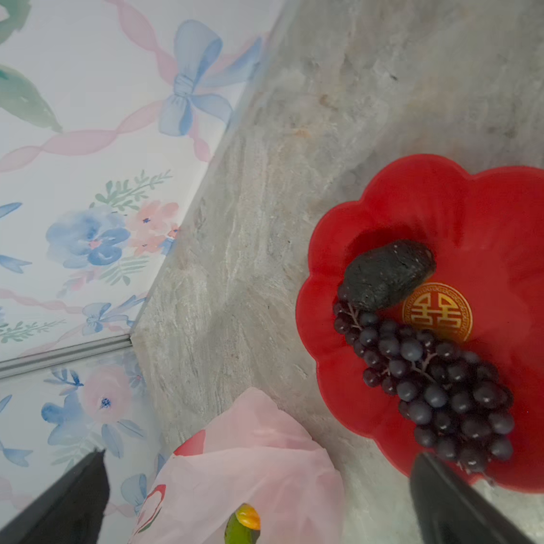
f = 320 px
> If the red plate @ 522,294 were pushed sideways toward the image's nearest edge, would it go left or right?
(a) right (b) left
(a) right
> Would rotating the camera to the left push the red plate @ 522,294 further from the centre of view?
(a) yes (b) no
(a) yes
